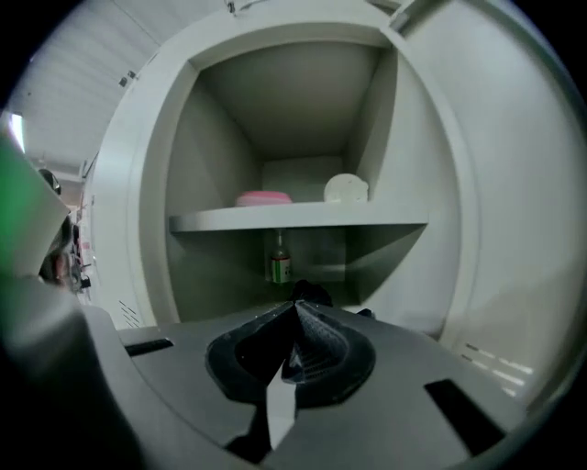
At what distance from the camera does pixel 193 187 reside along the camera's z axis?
6.65 inches

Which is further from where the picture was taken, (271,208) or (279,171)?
(279,171)

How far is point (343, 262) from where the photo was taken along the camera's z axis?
0.448 m

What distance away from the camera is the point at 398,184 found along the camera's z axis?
0.510ft

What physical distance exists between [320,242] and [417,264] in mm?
338

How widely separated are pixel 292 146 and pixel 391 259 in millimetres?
406

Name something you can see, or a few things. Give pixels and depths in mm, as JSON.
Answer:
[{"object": "small bottle", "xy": [279, 262], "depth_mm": 413}, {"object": "shelf", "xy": [294, 218], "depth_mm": 123}]

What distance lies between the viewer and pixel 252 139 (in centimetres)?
34.3

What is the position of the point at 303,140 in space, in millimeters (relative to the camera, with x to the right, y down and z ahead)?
(23, -273, 362)

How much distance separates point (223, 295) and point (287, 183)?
398 millimetres

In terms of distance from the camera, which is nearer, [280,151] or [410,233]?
[410,233]

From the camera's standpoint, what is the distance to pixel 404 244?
0.146 metres

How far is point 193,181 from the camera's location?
17.0cm

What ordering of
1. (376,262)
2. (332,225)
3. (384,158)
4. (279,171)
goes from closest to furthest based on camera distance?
(332,225) < (384,158) < (376,262) < (279,171)

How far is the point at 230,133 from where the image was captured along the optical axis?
249mm

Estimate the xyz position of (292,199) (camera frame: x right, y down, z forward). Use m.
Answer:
(-0.011, -0.119, 0.477)

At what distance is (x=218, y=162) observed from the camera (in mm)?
225

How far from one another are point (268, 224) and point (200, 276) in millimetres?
146
